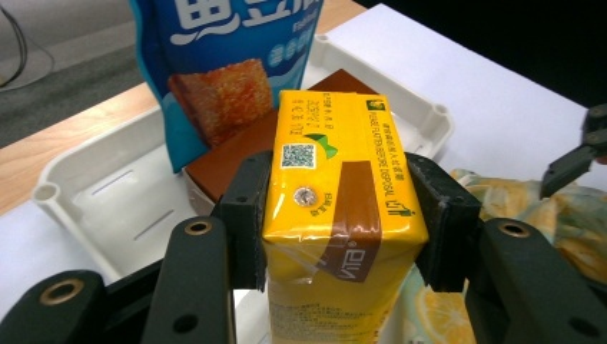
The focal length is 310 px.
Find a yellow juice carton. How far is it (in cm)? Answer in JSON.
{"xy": [347, 234], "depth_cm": 7.5}
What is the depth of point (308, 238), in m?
0.074
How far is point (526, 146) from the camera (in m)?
0.372
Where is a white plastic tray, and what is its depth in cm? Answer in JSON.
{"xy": [110, 191], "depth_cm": 25.1}
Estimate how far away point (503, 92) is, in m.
0.433
